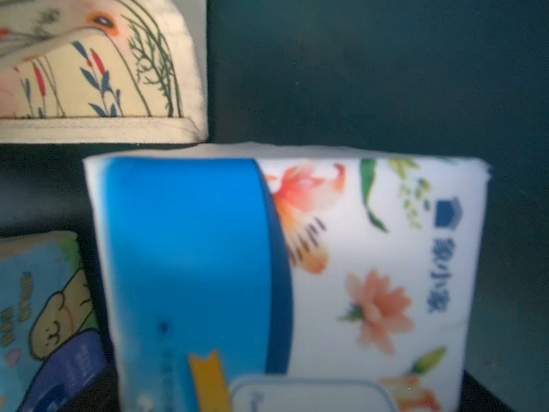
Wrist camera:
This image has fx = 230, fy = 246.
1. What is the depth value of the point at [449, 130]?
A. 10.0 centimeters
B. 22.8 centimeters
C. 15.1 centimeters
A
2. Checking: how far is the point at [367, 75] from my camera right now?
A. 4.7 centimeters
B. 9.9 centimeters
B
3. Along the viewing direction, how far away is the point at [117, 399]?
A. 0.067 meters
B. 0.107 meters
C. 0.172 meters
A
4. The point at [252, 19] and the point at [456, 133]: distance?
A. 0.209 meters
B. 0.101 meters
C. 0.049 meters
B
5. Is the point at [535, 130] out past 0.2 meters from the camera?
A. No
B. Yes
A
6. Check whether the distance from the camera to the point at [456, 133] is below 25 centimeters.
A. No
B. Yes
B
